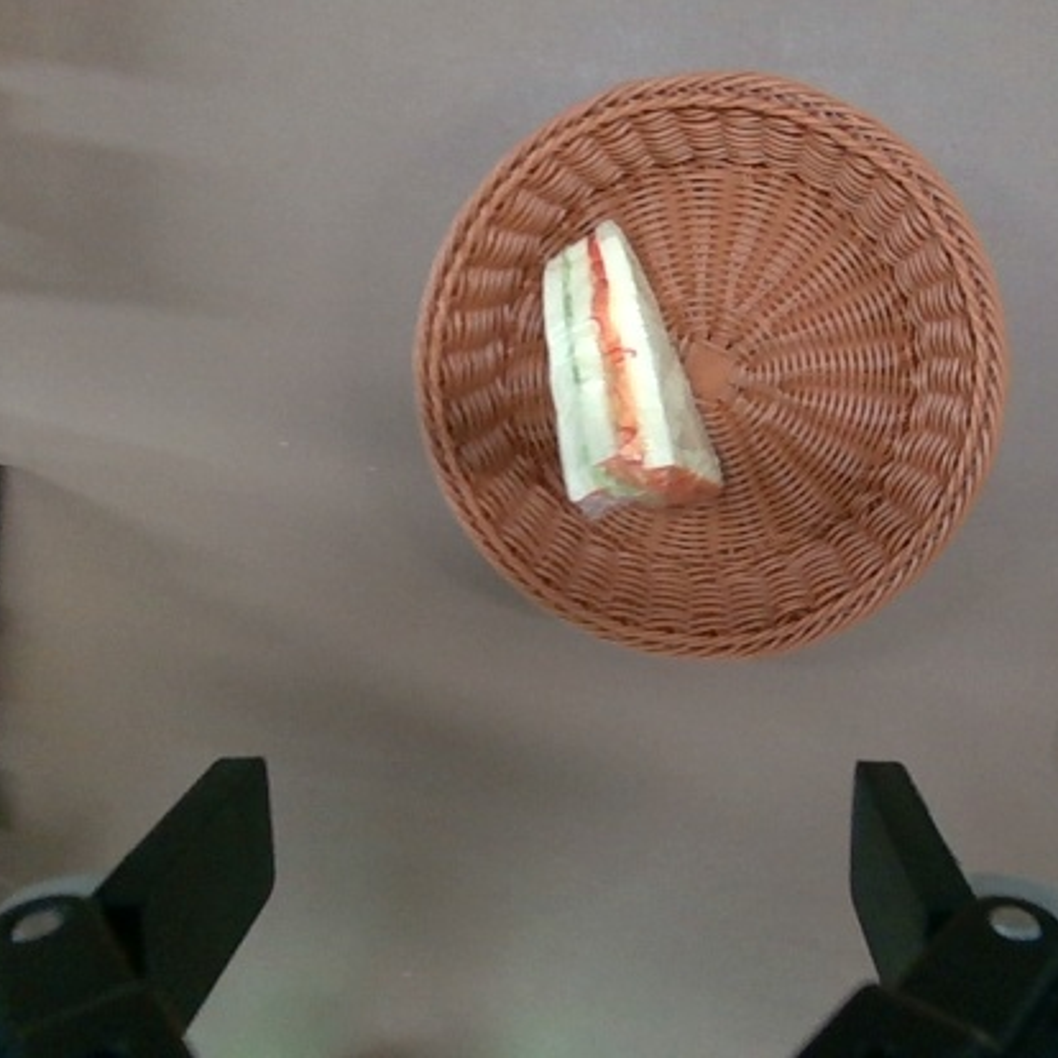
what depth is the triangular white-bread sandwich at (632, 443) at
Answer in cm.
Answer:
43.2
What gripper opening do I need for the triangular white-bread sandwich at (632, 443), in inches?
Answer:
2.4
